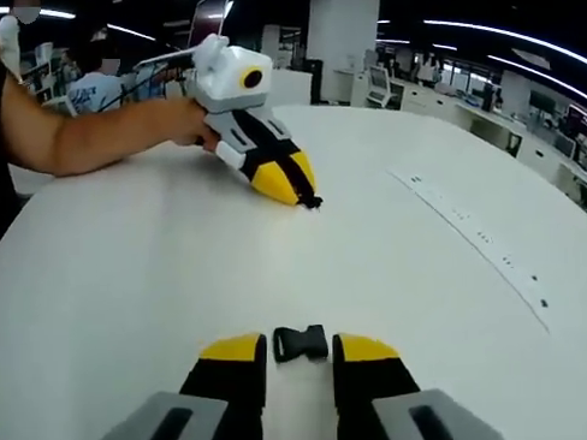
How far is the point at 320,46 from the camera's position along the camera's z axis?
385.3 centimetres

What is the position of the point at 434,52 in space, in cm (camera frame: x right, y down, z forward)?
(286.8, -348.4, 375.2)

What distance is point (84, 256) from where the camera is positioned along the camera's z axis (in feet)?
0.59

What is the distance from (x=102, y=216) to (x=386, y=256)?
298mm

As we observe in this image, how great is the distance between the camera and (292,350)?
0.406 ft

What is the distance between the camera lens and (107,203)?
9.86 inches

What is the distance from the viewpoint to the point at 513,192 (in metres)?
0.33

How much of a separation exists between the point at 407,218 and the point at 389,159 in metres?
0.16

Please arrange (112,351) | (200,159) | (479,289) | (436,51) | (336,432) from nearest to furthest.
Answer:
(336,432) < (112,351) < (479,289) < (200,159) < (436,51)

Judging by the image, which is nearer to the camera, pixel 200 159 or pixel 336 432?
pixel 336 432

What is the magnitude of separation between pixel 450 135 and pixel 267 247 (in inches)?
26.27

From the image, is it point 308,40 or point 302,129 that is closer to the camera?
point 302,129

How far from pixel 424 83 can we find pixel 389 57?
122.7cm

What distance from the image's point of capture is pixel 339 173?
31.7cm

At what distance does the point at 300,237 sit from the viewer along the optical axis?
0.698 ft

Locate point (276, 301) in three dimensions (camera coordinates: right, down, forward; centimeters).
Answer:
(-1.2, 5.3, 16.0)

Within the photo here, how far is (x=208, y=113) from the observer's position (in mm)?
266

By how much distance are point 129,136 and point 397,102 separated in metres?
3.28

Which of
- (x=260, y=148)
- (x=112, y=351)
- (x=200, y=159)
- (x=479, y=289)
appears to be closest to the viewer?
(x=112, y=351)

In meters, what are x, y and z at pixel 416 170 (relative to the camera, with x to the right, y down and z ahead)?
(0.185, -0.076, 0.345)

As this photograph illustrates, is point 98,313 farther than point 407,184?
No

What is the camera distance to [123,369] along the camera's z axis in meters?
0.11

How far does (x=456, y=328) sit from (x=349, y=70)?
15.779 feet
